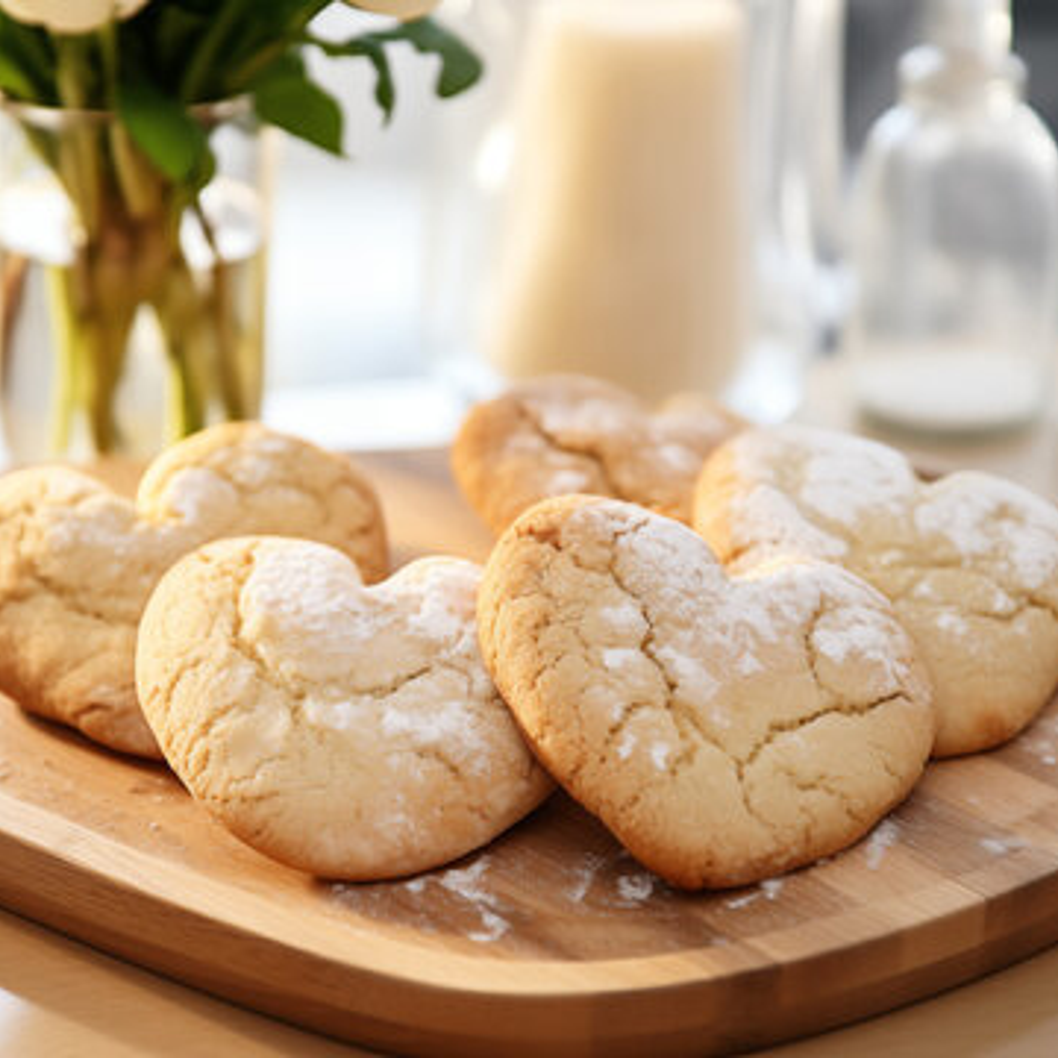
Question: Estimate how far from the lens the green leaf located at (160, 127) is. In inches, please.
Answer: 42.3 in

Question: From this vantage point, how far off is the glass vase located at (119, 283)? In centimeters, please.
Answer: 113.2 cm

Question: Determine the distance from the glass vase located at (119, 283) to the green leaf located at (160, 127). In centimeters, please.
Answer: 7.6 cm

